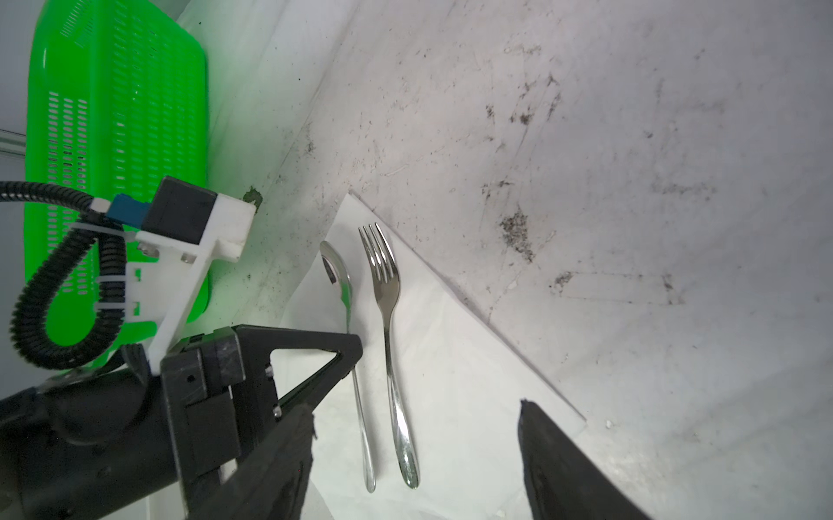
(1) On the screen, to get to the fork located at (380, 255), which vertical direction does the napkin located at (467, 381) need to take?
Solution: up
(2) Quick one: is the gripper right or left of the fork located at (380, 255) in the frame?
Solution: right
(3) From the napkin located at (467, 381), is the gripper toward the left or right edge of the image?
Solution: left
